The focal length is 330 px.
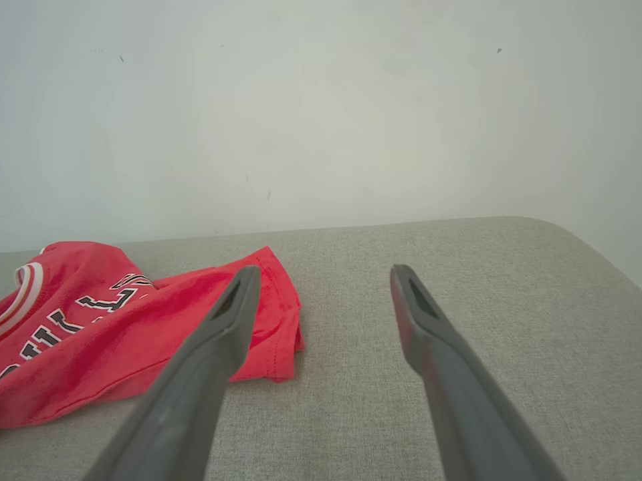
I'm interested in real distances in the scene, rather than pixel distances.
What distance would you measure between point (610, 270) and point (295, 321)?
0.321 meters

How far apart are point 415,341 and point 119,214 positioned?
677 mm

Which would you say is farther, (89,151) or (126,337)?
(89,151)

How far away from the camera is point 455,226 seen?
409 millimetres

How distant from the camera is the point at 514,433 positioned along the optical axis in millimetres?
52

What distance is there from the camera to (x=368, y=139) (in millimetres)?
526

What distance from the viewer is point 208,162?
1.856 feet

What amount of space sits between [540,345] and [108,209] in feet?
2.290

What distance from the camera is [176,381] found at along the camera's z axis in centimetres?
6.6

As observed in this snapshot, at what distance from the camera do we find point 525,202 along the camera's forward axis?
545 millimetres

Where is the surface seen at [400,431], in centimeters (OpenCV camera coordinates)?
(4.9, 11.7, 18.7)

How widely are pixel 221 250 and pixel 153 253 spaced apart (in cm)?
9.3

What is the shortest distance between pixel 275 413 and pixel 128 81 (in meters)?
0.546

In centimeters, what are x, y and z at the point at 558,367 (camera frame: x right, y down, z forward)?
(16.9, 9.0, 21.3)

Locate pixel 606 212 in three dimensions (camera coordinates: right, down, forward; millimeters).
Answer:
(501, -52, 538)

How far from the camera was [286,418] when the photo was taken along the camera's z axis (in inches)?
8.00

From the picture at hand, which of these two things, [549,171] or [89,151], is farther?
[89,151]

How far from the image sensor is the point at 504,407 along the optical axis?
58mm

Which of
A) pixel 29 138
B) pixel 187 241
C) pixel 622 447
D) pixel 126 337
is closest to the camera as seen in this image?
pixel 622 447

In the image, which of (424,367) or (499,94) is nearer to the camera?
(424,367)

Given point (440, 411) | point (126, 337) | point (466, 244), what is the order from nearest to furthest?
point (440, 411), point (126, 337), point (466, 244)

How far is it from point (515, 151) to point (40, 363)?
2.041ft

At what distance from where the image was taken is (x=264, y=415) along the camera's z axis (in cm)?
20.6
